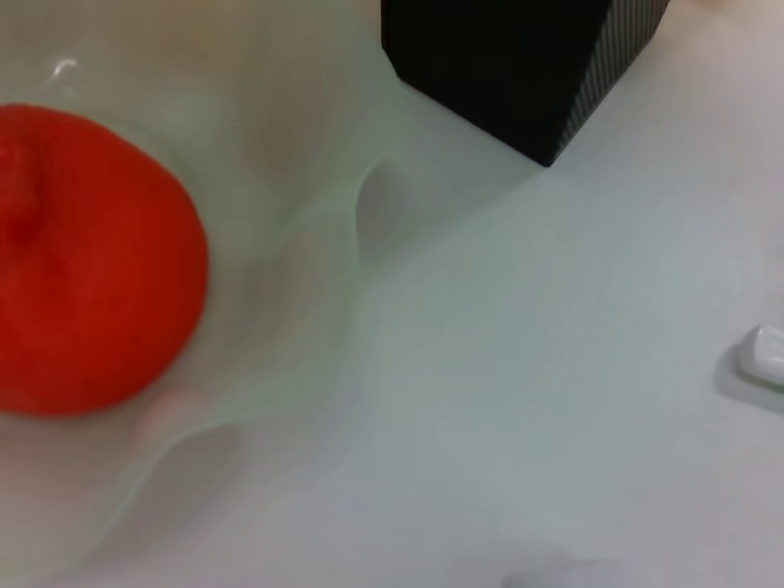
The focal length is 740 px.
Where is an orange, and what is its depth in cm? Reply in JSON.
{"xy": [86, 257], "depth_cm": 18.8}
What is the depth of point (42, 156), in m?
0.190
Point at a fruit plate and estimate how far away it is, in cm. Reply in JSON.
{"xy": [308, 245], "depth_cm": 21.0}
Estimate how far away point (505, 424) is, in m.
0.223
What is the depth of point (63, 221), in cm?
18.6
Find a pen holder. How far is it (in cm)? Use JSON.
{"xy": [515, 63], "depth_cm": 21.7}
